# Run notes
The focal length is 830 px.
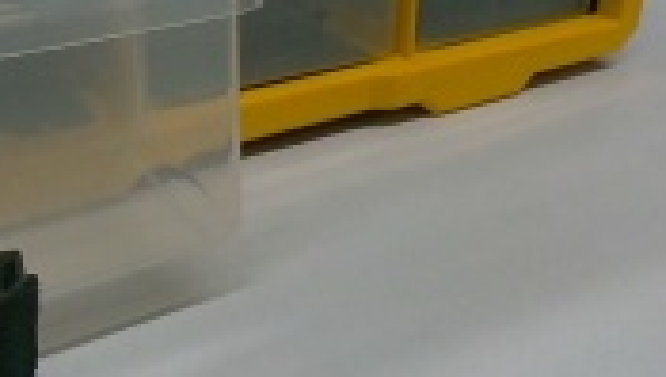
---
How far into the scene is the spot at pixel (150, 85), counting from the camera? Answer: 7.6 in
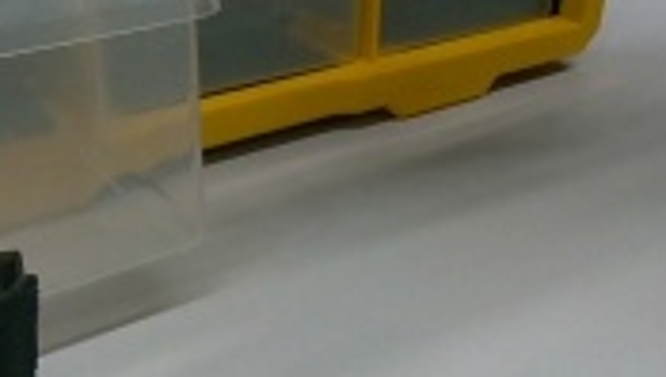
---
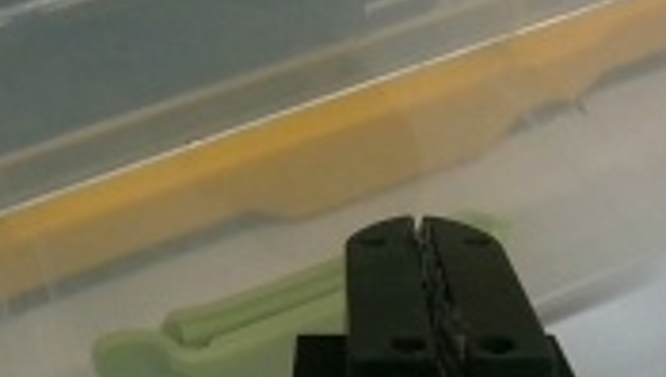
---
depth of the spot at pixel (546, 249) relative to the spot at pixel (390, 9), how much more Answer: 2.1 in
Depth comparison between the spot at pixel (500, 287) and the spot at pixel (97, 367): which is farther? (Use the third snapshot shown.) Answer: the spot at pixel (97, 367)
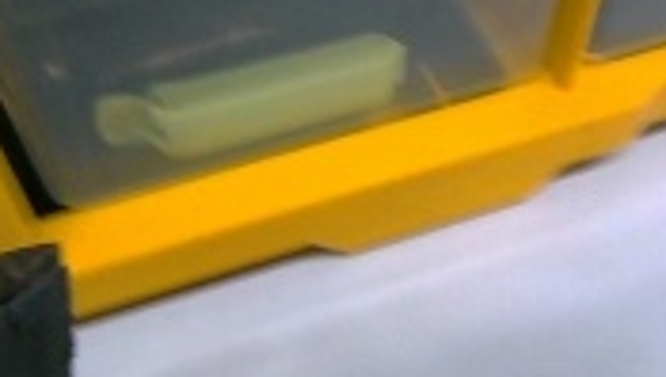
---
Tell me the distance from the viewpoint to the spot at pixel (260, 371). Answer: 6.7 in
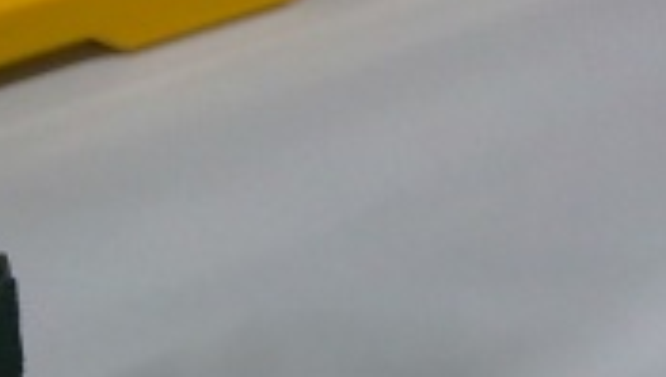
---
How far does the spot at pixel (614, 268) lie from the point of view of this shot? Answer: 6.8 in
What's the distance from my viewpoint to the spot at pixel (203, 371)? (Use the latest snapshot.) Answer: 6.1 in
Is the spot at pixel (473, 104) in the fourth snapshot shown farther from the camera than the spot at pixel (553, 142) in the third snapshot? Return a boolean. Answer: true
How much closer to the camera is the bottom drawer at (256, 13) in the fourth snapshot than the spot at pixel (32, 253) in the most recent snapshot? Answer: 1.0 in
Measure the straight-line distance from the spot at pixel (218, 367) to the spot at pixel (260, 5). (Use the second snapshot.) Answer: 6.0 in
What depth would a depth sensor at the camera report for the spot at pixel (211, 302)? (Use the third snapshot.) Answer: 4.8 in
